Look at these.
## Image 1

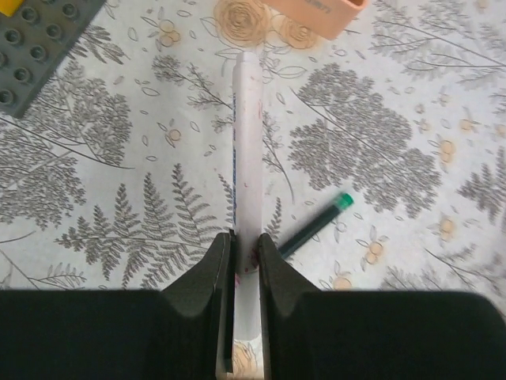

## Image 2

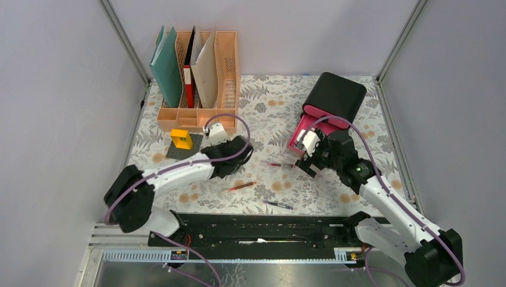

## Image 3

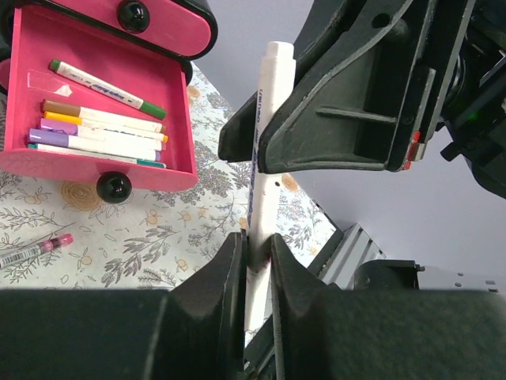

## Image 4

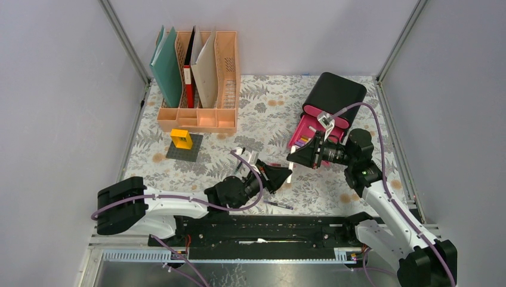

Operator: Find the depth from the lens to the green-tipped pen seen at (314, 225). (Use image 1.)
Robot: 0.231 meters.
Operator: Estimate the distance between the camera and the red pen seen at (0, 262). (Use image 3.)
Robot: 0.267 meters.
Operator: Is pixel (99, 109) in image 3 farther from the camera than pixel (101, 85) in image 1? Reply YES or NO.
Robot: YES.
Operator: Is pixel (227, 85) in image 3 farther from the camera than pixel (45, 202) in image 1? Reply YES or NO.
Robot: YES.
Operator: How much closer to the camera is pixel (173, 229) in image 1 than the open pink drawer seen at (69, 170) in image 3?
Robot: 0.076 meters.
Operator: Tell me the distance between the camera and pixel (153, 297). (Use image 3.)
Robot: 0.040 meters.
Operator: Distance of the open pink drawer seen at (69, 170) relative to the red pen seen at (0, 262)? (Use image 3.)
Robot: 0.088 meters.
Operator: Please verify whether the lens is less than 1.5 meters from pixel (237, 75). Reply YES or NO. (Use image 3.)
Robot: YES.
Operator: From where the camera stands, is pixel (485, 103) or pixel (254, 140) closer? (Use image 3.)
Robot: Pixel (254, 140).
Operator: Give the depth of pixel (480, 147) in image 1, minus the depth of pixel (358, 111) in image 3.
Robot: 0.111 meters.
